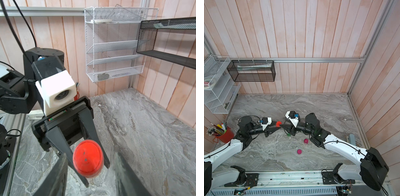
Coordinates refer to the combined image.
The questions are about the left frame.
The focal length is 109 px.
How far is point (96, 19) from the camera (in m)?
0.461
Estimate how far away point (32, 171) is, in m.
0.357
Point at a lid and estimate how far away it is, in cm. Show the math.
Position in the image: (88, 157)
Opposite edges: (72, 158), (104, 158)
Span in pixels = 104 - 72 = 32 px
True span: about 3.3 cm
Distance from the camera = focal length * true span / span in pixels = 109 * 3.3 / 32 = 11.2 cm
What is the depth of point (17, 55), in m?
0.543
